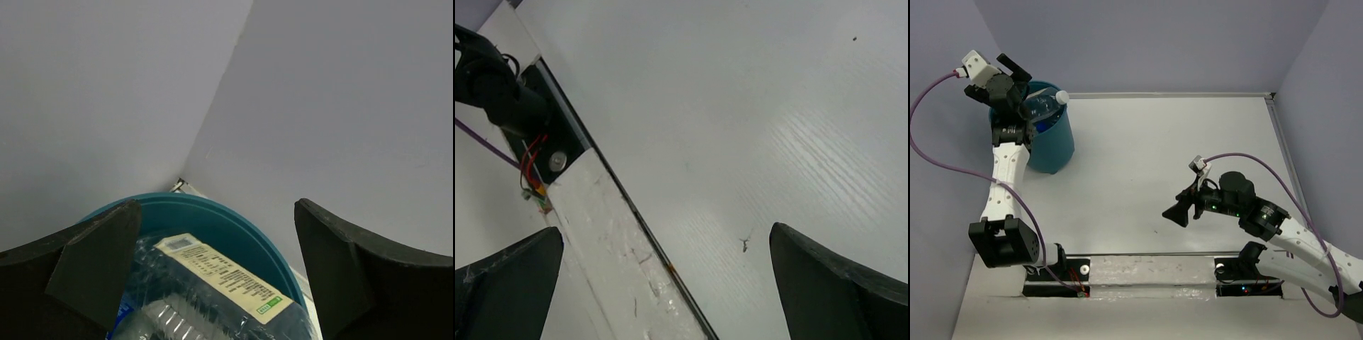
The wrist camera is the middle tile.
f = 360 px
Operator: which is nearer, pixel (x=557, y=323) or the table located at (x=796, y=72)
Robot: The table located at (x=796, y=72) is in front.
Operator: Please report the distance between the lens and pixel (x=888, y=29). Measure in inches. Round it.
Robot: Approximately 13 in.
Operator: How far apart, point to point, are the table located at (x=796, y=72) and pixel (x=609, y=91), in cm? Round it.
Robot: approx 23 cm
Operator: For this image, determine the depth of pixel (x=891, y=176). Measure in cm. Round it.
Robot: The camera is 30 cm from pixel (x=891, y=176).
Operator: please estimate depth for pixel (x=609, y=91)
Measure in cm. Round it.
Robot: Somewhere near 47 cm.
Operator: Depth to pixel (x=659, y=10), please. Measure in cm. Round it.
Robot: The camera is 47 cm from pixel (x=659, y=10).
